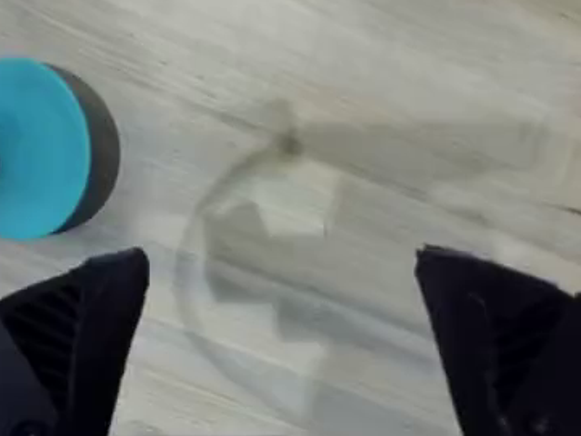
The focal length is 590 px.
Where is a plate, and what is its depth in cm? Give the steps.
Position in the image: (32, 145)
Opposite edges: (34, 238), (40, 61)
Apparent size = √((40 - 34)² + (238 - 61)²) = 177 px
Actual size ≈ 11.6 cm
Depth = focal length · actual size / apparent size = 590 · 11.6 / 177 = 38.7 cm
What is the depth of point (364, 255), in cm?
40.9
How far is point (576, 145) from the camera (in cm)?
40.0
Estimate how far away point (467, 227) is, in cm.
40.7
